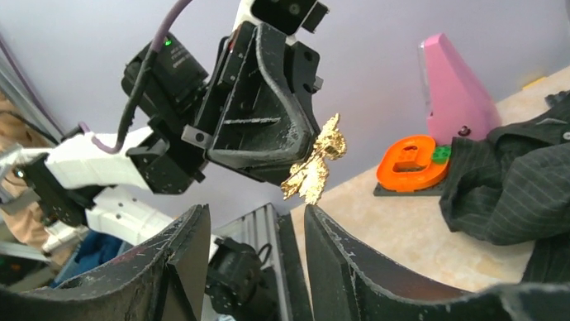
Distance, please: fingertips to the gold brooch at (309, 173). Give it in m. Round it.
0.03 metres.
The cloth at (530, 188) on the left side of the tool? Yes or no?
No.
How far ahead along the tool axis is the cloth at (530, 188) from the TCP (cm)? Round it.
14 centimetres.
